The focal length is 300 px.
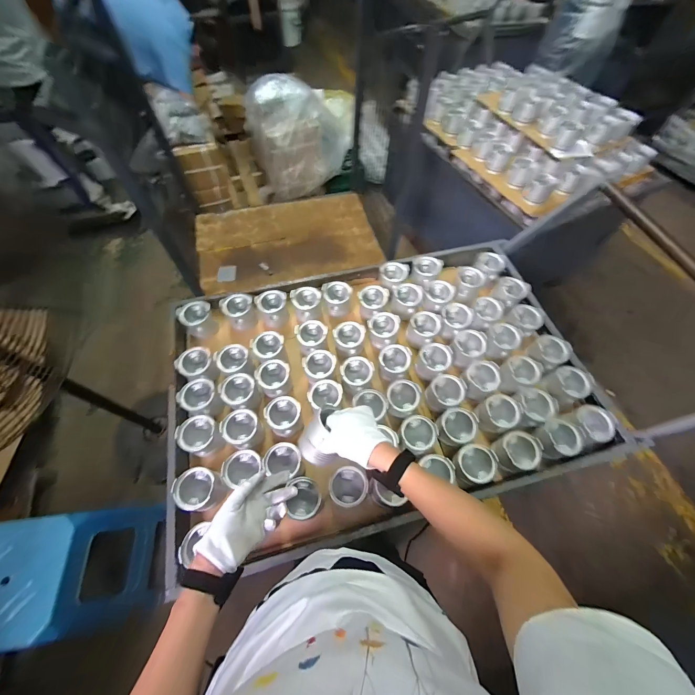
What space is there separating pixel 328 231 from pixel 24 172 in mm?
1745

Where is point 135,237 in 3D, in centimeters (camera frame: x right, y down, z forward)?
(-135.3, -70.4, 193.2)

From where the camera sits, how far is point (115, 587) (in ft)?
3.459

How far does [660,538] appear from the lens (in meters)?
1.214

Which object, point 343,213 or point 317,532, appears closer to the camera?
point 317,532

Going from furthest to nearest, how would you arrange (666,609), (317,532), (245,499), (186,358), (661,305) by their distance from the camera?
(661,305) → (666,609) → (186,358) → (317,532) → (245,499)

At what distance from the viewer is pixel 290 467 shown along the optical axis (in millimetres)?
735

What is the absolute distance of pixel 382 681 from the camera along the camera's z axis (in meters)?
0.222

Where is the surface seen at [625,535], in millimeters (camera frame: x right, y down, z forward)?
(1147, 775, 1252)

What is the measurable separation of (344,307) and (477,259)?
1.594 feet

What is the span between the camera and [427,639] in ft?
1.019

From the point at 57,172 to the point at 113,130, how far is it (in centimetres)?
118.3

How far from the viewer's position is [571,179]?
1.149 metres

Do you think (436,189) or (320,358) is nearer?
(320,358)

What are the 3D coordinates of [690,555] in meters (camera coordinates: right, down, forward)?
(1.318, 0.797, 1.164)

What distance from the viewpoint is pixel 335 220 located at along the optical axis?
6.097 feet

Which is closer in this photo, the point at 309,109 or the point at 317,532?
the point at 317,532

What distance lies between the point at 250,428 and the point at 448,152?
142.6 centimetres

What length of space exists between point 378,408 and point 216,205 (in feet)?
5.414

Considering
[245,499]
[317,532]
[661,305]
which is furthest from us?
[661,305]

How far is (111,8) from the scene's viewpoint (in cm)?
125.4

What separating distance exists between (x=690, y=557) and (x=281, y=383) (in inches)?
66.46

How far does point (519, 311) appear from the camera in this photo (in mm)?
879
